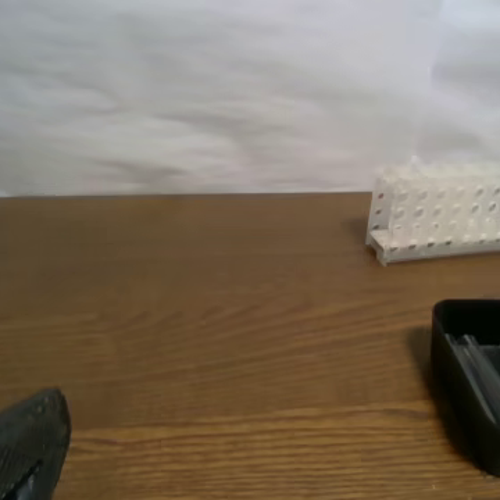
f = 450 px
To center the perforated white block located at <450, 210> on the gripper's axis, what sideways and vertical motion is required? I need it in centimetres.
16.4 cm to the right / 9.7 cm down
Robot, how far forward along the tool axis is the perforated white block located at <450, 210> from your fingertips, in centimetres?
About 37.8 cm
